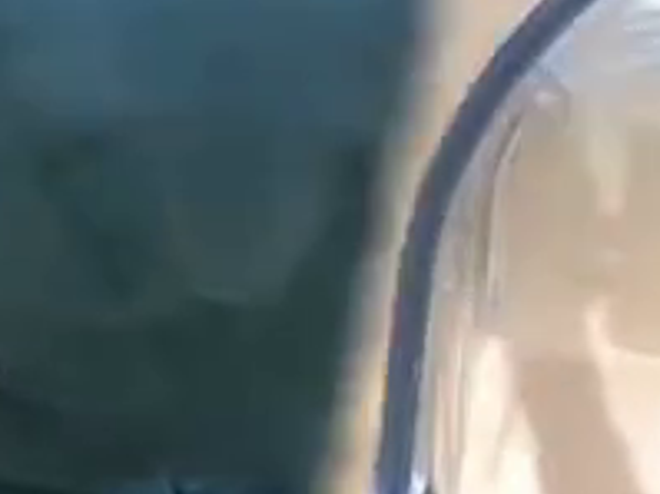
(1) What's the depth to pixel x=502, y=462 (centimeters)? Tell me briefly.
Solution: Pixel x=502, y=462 has a depth from the camera of 19.0 centimeters.
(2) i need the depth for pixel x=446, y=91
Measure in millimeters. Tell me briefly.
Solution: Relative to the camera, pixel x=446, y=91 sits at a depth of 181 millimeters.
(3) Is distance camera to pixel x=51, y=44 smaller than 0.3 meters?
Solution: yep
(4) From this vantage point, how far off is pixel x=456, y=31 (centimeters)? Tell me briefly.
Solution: Pixel x=456, y=31 has a depth from the camera of 17.9 centimeters.
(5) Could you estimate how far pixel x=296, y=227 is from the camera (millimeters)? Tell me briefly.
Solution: Relative to the camera, pixel x=296, y=227 sits at a depth of 185 millimeters.
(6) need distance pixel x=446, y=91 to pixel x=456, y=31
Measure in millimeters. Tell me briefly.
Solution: The Euclidean distance from pixel x=446, y=91 to pixel x=456, y=31 measures 9 millimeters.
